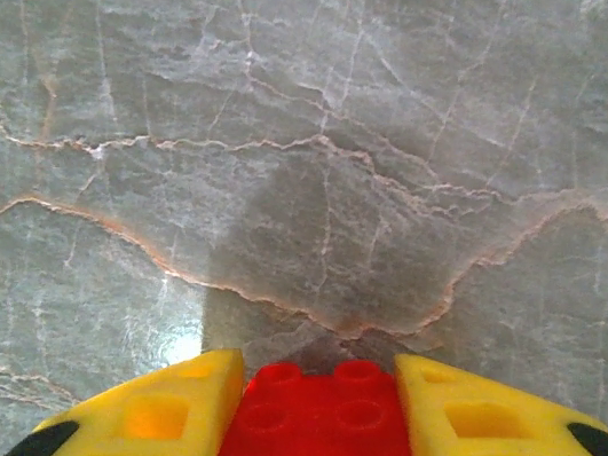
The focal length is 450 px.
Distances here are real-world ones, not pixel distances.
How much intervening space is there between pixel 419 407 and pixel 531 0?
0.080m

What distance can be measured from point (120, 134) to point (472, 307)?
84mm

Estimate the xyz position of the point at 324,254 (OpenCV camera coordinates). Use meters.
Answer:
(0.004, 0.006, 0.096)

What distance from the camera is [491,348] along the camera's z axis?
0.096 m

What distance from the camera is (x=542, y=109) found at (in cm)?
8.8

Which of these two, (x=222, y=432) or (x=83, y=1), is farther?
(x=83, y=1)

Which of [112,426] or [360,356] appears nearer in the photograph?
[112,426]

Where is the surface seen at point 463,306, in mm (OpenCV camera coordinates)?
(34, 17, 95)

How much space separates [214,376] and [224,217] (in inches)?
1.30

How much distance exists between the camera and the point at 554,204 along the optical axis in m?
0.090

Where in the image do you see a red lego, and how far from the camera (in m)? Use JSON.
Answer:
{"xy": [316, 427], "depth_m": 0.076}

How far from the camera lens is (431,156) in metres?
0.092

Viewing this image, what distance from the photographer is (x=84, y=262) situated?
101 mm

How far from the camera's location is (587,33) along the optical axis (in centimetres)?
8.6

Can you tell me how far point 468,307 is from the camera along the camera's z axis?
0.312 ft

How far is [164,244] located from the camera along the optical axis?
0.099 m

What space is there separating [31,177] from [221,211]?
43 mm
